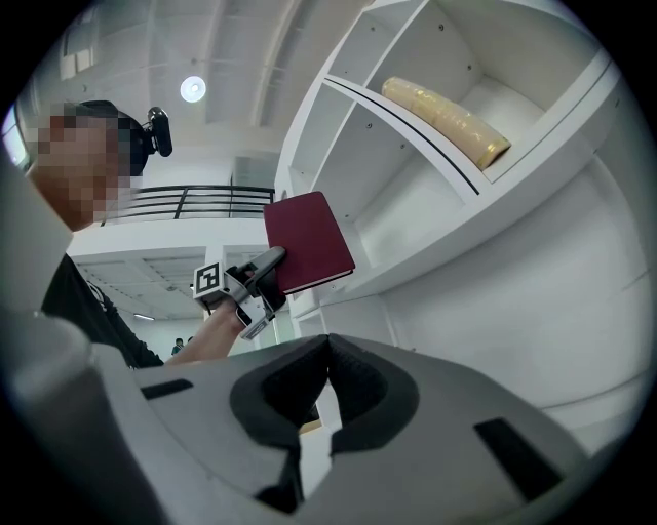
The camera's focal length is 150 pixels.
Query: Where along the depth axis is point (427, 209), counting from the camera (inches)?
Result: ~14.4 inches
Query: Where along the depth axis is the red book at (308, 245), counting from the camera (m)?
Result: ~0.315 meters
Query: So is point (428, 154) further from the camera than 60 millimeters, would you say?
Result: Yes
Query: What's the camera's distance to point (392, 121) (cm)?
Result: ~17.5 centimeters
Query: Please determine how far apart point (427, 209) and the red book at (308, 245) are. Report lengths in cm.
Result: ~32.9 centimeters
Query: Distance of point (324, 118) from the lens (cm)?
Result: ~47.5 centimeters
